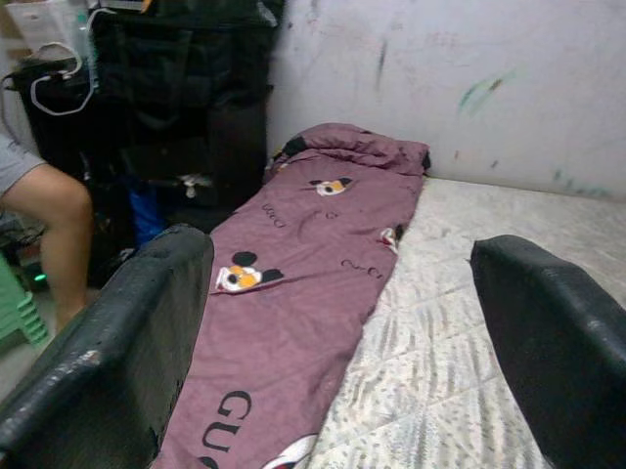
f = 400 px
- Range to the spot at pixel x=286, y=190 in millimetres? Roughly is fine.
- about 1139 mm
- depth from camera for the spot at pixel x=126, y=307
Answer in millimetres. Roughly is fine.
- about 62 mm
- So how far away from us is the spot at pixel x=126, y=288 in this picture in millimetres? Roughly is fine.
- about 66 mm
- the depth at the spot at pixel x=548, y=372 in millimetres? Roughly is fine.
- about 72 mm
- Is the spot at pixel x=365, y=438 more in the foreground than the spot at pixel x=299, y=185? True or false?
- true
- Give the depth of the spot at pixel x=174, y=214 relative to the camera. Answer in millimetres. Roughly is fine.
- about 1255 mm
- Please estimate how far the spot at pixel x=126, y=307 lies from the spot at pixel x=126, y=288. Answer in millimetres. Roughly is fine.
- about 5 mm
